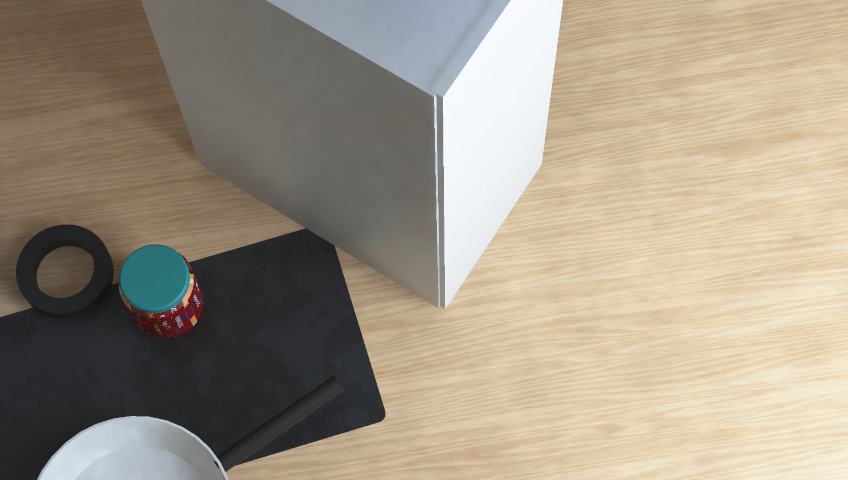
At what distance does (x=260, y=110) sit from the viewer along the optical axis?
181.8 cm

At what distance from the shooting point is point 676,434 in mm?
2017

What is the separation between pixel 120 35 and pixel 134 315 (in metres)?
0.41

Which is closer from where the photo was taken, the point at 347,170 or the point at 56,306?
the point at 347,170

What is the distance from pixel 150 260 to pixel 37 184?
0.806 feet

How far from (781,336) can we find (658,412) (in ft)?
0.59

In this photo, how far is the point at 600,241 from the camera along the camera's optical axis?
2102mm

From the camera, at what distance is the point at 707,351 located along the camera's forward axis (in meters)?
2.05

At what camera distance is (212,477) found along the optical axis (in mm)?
1984

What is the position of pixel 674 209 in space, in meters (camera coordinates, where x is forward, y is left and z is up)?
(2.116, -0.313, 0.038)

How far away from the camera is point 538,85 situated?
185.3 centimetres

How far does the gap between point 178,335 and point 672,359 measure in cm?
60.1

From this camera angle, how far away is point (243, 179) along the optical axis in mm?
2089

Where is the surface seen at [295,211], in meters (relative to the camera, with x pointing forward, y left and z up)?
(2.076, 0.158, 0.035)

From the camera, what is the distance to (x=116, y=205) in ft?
6.98

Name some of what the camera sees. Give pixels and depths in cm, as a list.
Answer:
- jar (160, 291): 197.4 cm

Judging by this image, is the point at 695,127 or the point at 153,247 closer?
the point at 153,247

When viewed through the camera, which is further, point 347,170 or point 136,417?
point 136,417
